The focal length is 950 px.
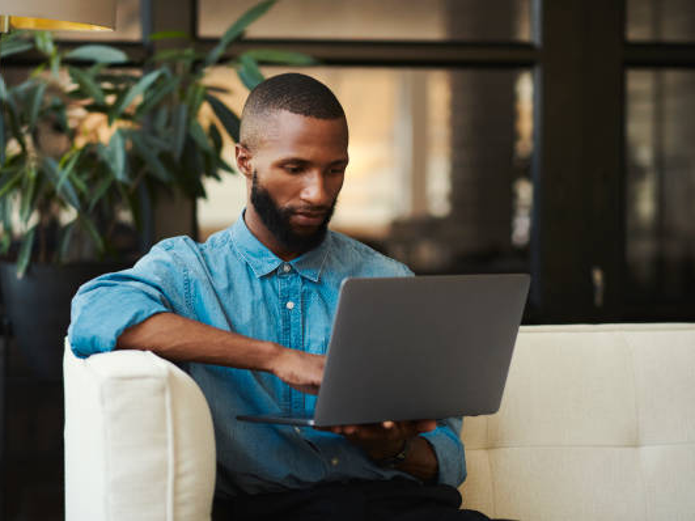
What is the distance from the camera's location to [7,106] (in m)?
2.42

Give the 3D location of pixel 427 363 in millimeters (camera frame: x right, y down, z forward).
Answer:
(111, 143, 1321)

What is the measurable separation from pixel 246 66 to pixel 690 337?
1289 mm

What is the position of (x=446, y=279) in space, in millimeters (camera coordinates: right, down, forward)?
(133, 25, 1269)

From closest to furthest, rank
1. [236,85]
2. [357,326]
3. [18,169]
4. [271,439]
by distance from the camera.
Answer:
1. [357,326]
2. [271,439]
3. [18,169]
4. [236,85]

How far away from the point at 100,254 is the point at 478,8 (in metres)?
1.48

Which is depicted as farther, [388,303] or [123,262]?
[123,262]

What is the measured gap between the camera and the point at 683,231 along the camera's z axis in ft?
10.7

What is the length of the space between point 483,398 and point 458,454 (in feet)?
0.74

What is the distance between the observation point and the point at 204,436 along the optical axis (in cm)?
132

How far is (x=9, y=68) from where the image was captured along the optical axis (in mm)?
2839

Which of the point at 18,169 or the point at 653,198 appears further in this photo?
the point at 653,198

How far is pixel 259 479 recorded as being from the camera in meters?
1.49

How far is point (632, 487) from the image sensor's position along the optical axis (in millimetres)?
1823

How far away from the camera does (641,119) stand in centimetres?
320

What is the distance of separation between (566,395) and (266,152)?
77 centimetres

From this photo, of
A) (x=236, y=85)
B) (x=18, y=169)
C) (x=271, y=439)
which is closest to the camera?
(x=271, y=439)

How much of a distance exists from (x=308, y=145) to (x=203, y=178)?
1.50 metres

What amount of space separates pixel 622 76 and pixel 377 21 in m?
0.82

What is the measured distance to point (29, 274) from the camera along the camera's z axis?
2.49 metres

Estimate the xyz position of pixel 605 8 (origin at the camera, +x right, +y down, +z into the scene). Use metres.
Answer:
(0.83, -0.81, 3.08)

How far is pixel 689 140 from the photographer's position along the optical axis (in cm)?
325

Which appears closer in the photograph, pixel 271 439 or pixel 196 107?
pixel 271 439
